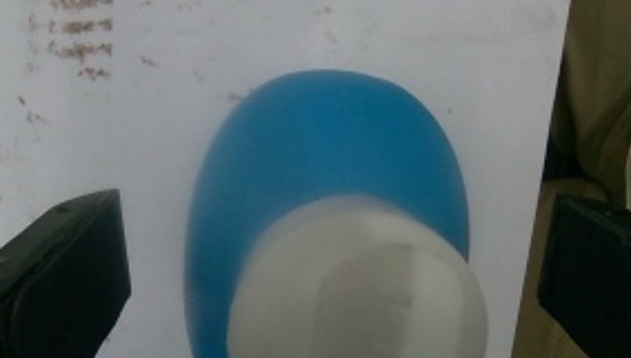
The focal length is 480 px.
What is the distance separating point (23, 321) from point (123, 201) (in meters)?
0.184

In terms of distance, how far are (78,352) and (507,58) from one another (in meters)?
0.236

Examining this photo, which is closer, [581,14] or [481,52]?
[481,52]

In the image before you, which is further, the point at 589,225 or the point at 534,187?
the point at 534,187

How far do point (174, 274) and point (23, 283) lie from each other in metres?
0.189

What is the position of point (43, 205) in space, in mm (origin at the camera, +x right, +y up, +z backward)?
(-137, -13, -232)

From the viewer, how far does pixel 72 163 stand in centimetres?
23.1

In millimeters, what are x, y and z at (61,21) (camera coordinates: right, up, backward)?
(-121, 75, -219)

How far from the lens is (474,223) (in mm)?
260

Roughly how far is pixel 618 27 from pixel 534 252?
175 millimetres

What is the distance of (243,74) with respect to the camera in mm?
233

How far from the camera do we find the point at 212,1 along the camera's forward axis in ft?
0.742

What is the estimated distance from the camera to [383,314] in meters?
0.053

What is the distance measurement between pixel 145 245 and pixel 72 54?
100mm

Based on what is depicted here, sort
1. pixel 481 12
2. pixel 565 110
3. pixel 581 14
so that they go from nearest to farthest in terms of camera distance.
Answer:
pixel 481 12 < pixel 581 14 < pixel 565 110

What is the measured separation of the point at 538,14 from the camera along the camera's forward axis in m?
0.246

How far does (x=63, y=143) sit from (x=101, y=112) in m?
0.025

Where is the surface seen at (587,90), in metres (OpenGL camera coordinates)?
(0.200, 0.066, -0.367)

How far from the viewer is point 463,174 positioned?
255 millimetres

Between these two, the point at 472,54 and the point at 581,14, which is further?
the point at 581,14

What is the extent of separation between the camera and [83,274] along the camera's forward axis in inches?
3.09

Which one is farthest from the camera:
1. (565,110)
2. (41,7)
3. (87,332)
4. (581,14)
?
(565,110)

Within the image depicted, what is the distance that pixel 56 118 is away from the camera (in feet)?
0.742
